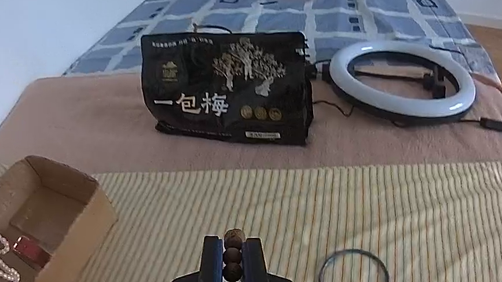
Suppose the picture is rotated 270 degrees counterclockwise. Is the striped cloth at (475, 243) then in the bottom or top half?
bottom
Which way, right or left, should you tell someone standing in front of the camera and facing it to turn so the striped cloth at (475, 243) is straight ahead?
left
